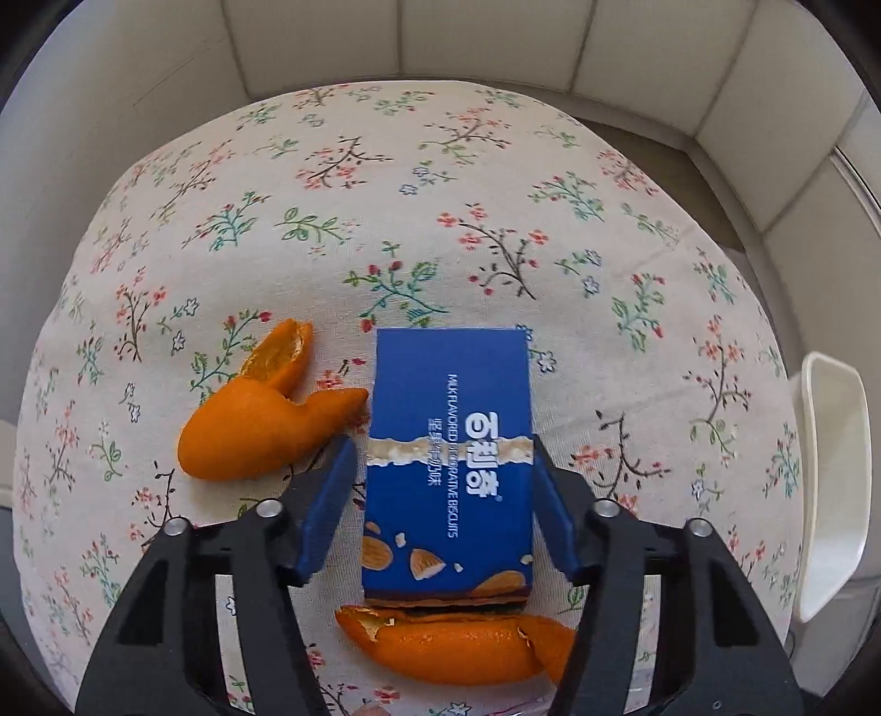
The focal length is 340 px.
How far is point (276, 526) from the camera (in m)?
0.069
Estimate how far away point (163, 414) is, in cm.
12.1
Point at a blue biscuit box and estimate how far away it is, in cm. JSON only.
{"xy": [447, 510], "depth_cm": 9.9}
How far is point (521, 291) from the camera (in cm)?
14.3
